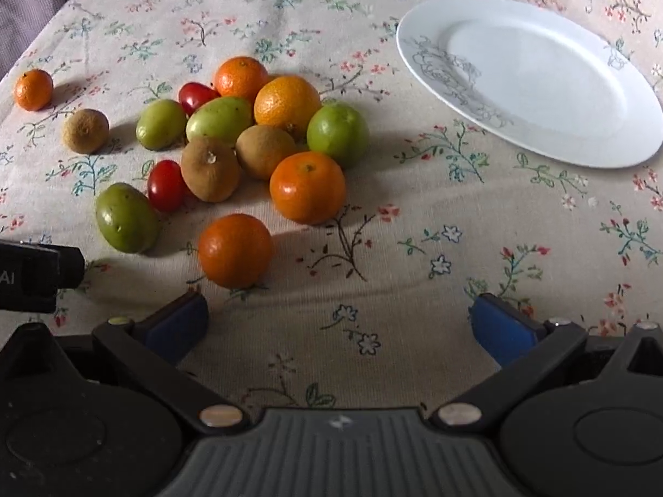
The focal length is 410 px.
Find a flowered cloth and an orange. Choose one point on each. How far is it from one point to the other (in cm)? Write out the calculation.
Flowered cloth: at (358, 313), depth ≈ 15.4 cm
Orange: at (307, 185), depth ≈ 16.6 cm
Gap across the image ≈ 5.4 cm
Depth gap = 16.6 - 15.4 = 1.2 cm
Distance = √(gap across the image² + depth gap²) = √(5.4² + 1.2²) = 5.5 cm
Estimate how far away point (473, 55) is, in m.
0.262
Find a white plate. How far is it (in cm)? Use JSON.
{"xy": [525, 72], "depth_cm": 25.4}
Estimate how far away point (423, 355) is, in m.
0.143
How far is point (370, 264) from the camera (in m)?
0.168
